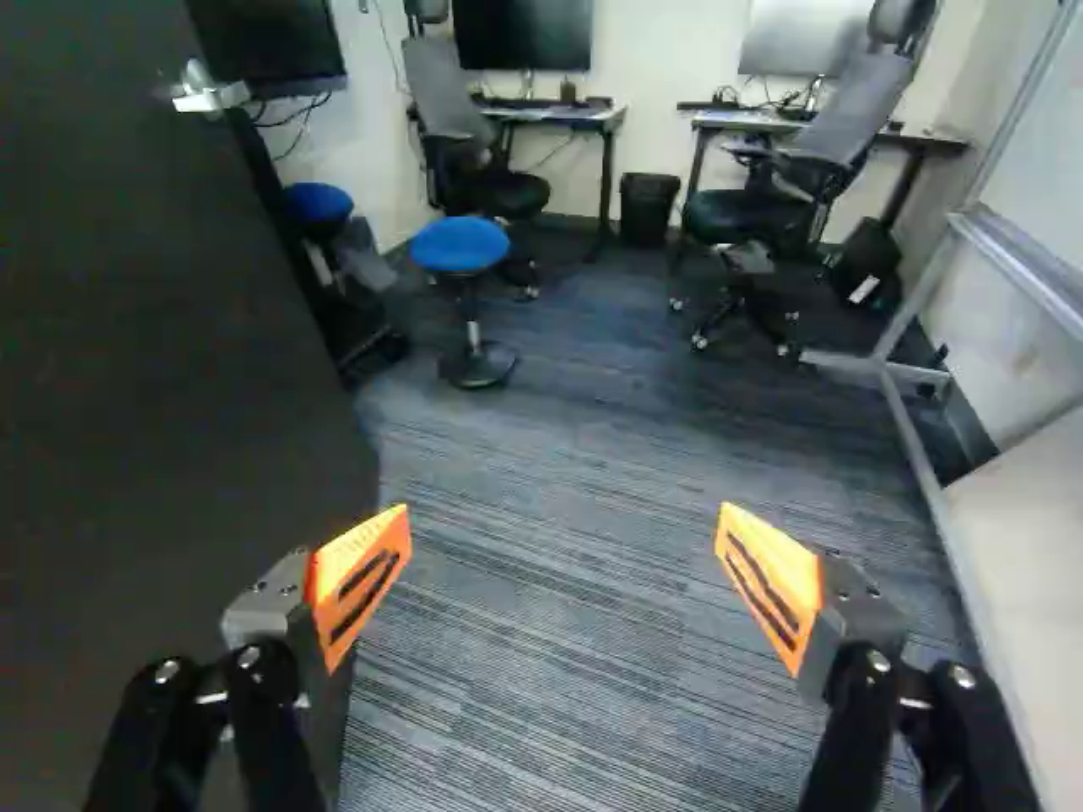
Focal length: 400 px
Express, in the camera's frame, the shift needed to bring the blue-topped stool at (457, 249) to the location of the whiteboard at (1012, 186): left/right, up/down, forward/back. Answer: Right by 156.6 centimetres / up by 8.2 centimetres / back by 26.1 centimetres
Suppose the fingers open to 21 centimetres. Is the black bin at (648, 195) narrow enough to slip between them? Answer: No
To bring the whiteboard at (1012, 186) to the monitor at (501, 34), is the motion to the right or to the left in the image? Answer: Left
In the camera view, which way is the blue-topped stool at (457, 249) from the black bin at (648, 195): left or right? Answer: Left
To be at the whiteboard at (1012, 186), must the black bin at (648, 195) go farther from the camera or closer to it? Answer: Closer
